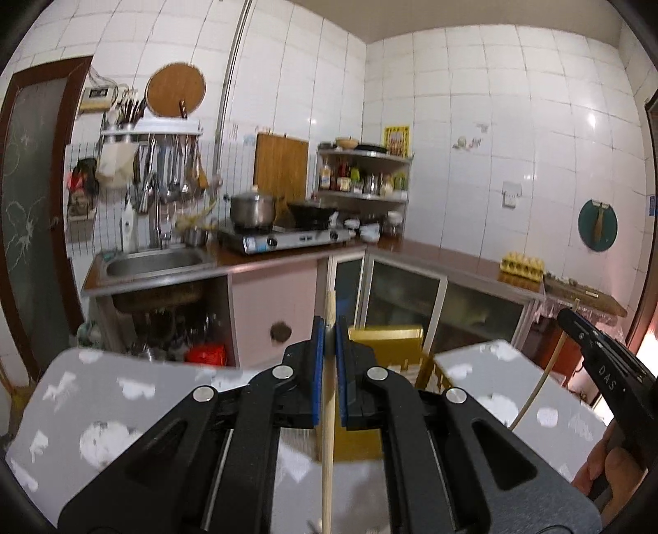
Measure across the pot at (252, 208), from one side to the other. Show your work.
True size ≈ 18.5 cm
Edge pixels: (250, 191), (253, 228)
Apparent size = √((253 − 250)² + (228 − 191)²) = 37 px
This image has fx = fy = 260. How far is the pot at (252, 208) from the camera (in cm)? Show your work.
Distance = focal length × true size / apparent size = 260 × 18.5 / 37 = 130.0 cm
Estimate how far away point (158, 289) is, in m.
0.834
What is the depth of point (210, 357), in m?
1.075
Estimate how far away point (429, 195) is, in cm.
181.1
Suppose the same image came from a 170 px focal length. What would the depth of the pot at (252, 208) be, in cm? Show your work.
Distance = focal length × true size / apparent size = 170 × 18.5 / 37 = 85.0 cm
